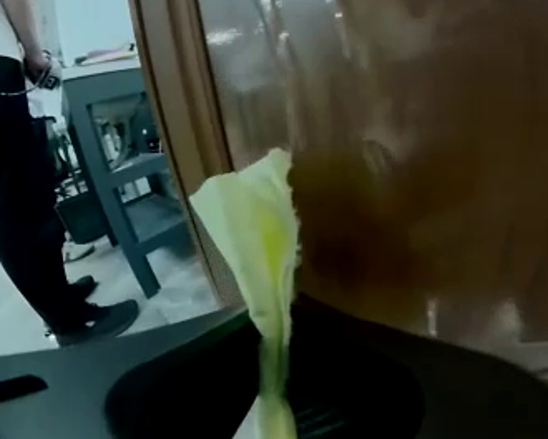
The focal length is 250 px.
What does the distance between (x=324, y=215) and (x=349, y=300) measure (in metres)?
0.040

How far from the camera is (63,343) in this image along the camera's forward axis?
585 millimetres

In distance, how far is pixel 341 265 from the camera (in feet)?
0.322

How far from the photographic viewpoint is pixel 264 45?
0.074 metres

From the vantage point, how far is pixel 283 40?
0.224 feet

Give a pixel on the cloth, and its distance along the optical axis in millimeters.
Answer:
(261, 270), 82 millimeters

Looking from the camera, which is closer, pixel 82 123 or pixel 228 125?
pixel 228 125

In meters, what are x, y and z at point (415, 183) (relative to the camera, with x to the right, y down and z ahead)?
(0.040, -0.009, 0.064)

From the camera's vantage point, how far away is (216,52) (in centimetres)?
9.1

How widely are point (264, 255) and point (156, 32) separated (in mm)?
130

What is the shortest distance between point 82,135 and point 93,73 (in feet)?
0.614

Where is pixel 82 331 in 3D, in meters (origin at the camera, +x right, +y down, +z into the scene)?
(-0.568, 0.352, 0.627)

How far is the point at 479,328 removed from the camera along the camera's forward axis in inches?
2.66

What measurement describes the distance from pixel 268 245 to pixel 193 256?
1020 mm

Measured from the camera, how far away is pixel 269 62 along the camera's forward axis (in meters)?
0.076

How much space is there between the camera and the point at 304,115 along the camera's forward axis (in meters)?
0.077

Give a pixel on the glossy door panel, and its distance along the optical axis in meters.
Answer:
(475, 70), 0.040 meters

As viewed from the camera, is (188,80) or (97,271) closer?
(188,80)

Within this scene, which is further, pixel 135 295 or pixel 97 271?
pixel 97 271
